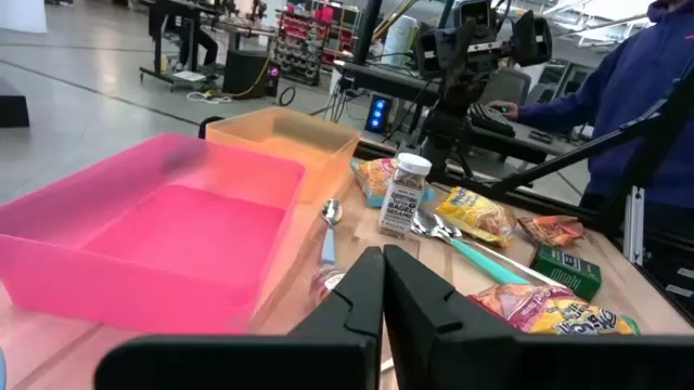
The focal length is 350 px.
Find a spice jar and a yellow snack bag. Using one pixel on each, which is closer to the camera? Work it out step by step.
Spice jar: at (408, 183), depth ≈ 44.7 cm
Yellow snack bag: at (483, 218), depth ≈ 52.5 cm
Depths: 44.7 < 52.5
Closer: spice jar
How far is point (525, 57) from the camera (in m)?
0.48
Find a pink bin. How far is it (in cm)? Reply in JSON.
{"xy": [138, 244], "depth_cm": 34.2}
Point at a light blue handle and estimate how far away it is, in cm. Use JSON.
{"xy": [504, 276], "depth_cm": 42.7}
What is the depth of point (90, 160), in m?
2.37
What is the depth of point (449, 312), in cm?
6.4
